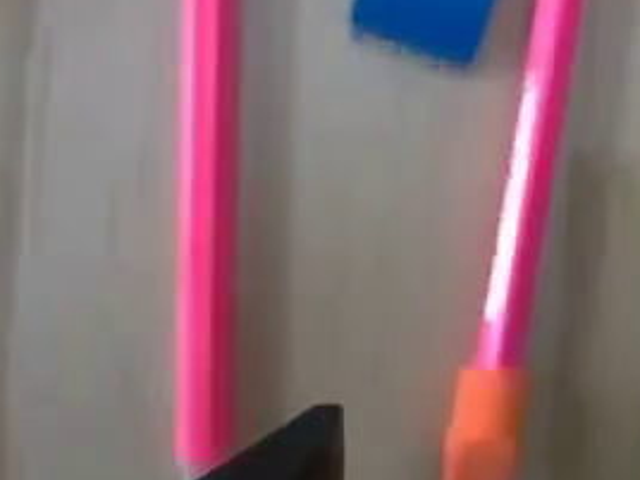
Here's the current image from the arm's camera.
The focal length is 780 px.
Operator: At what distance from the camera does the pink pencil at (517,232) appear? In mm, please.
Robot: ~119 mm
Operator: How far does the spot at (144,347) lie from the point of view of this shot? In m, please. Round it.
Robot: ~0.12 m
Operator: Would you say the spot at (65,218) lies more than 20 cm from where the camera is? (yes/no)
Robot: no
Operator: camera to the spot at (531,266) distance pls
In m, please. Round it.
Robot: ~0.12 m
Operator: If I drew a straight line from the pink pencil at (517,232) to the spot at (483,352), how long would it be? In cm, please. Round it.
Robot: ~2 cm
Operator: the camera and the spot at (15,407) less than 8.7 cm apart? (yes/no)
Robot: no
